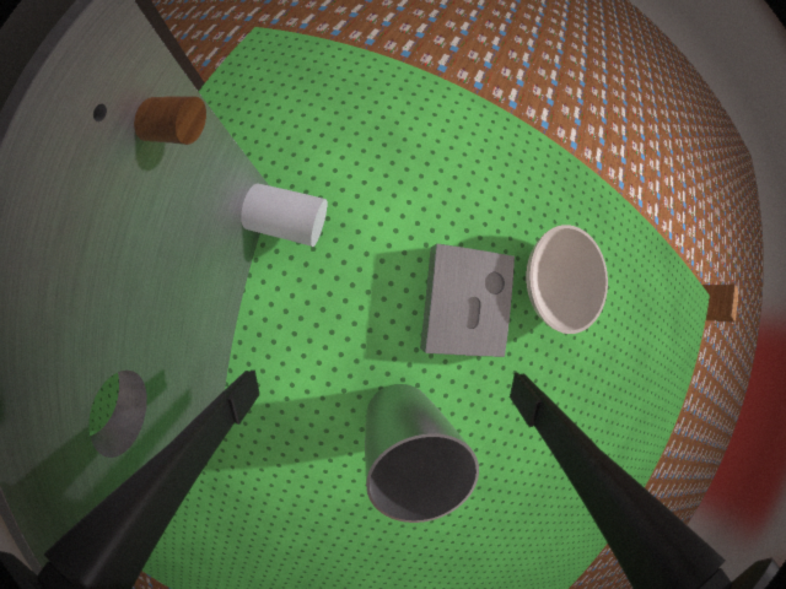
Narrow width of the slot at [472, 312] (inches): 0.5 inches
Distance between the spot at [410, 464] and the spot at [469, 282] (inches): 5.5 inches
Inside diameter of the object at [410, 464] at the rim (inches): 2.2 inches
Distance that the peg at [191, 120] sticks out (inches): 0.8 inches
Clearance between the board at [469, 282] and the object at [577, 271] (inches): 0.4 inches
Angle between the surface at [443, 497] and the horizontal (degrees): 89 deg
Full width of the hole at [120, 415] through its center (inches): 1.6 inches
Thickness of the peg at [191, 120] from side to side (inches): 0.6 inches
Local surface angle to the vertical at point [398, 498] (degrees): 1 deg
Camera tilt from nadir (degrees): 7 deg
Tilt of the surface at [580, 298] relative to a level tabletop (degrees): 41 deg
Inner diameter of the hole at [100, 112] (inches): 0.2 inches
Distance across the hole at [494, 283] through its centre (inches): 0.7 inches
